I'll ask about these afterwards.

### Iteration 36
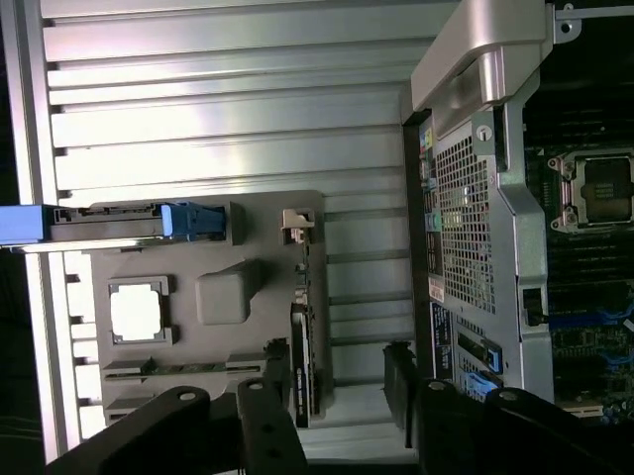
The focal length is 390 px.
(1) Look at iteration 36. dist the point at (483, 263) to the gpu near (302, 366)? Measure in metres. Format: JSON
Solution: {"value_m": 0.15}
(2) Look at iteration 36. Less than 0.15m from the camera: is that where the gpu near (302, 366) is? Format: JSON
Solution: {"value": false}

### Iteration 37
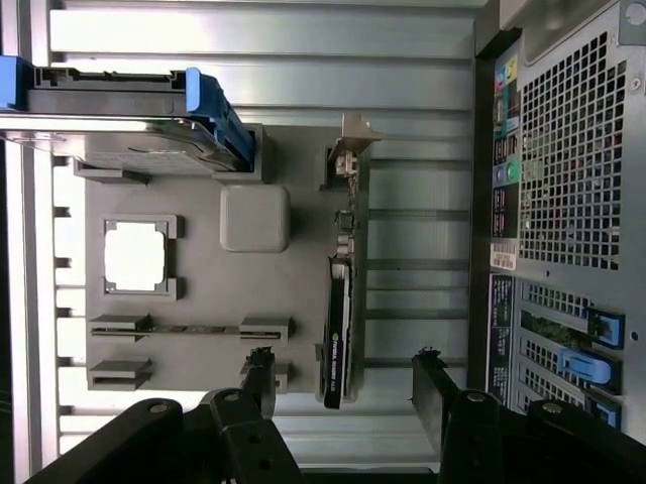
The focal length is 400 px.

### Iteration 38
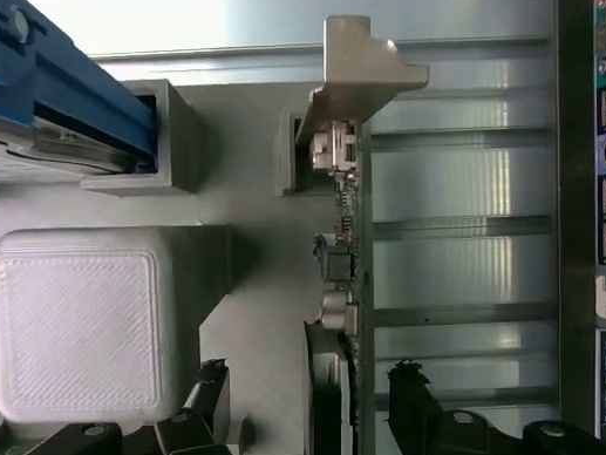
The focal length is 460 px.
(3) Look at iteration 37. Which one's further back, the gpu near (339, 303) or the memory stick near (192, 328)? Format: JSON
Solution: {"value": "memory stick"}
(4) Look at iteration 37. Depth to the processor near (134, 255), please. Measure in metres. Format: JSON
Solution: {"value_m": 0.29}

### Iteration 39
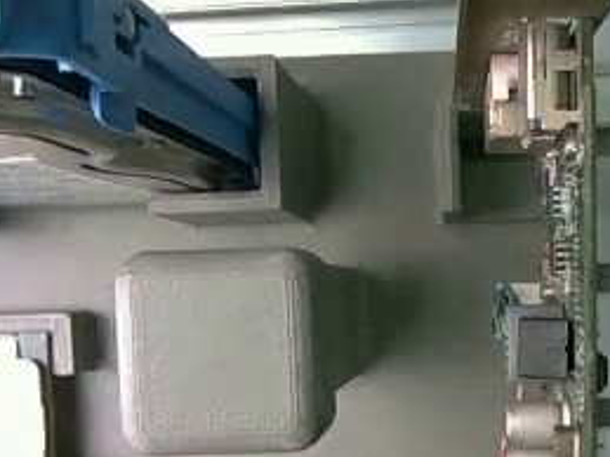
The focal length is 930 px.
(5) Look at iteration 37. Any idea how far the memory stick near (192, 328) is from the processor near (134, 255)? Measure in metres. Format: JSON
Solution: {"value_m": 0.07}
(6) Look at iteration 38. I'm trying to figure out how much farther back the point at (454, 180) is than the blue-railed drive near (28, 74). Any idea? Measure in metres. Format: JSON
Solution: {"value_m": 0.13}
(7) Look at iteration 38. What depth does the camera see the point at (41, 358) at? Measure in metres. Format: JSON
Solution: {"value_m": 0.06}
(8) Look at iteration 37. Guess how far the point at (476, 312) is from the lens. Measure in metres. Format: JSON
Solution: {"value_m": 0.30}
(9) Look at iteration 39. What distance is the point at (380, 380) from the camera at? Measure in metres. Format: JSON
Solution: {"value_m": 0.27}
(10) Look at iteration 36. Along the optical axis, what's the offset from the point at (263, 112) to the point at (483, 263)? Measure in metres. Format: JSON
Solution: {"value_m": -0.12}
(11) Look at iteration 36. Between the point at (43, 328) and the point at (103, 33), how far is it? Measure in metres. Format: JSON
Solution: {"value_m": 0.28}
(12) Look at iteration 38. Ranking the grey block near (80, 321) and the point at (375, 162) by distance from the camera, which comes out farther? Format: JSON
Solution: {"value": "point at (375, 162)"}
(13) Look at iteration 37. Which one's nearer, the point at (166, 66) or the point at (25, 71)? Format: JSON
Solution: {"value": "point at (25, 71)"}
